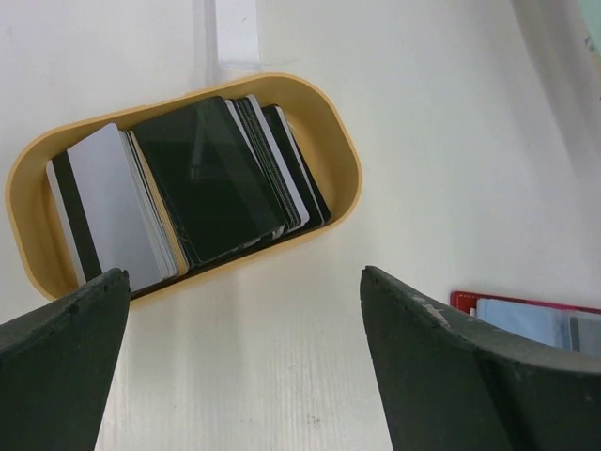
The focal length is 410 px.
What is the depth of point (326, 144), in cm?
26.2
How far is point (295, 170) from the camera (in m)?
0.256
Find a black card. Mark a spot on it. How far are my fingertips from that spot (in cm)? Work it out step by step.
Where the fingertips would meet: pixel (243, 277), depth ≈ 14.9 cm
Black card: pixel (216, 192), depth ≈ 22.2 cm
Forward = object depth − fingertip depth = 22.2 − 14.9 = 7.3 cm
Right of the fingertips ≈ -1.6 cm
Down from the fingertips ≈ -3.7 cm
Straight-line distance = √(forward² + right² + down²) = √(7.3² + (-1.6)² + (-3.7)²) = 8.3 cm
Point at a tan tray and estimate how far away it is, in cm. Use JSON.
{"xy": [279, 88], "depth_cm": 25.4}
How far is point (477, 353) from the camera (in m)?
0.073
